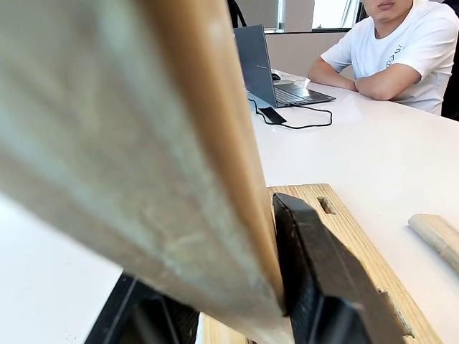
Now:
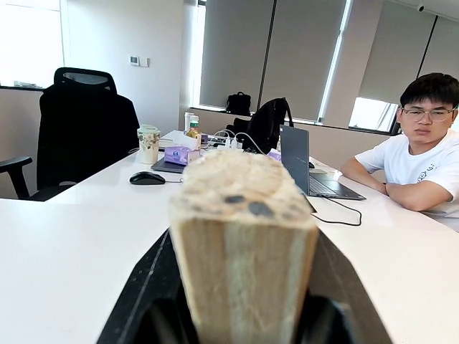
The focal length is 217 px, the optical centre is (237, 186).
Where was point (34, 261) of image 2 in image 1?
out of view
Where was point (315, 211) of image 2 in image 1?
[284, 121]
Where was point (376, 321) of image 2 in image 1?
on the gripper
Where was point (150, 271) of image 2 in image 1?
on the gripper
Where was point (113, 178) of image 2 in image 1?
hidden
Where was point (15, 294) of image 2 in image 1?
out of view
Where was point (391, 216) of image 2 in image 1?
[362, 110]
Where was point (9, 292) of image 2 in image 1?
out of view
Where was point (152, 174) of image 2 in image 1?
hidden
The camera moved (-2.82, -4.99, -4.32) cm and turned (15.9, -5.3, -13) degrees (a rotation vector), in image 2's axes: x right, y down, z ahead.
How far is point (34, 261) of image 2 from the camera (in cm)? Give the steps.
Match in image 1: out of view, so can't triangulate
Depth by eye: about 33.6 cm
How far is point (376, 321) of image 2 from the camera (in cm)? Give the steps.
Match in image 1: it moves with the camera, so can't triangulate
Depth by eye: about 4.9 cm
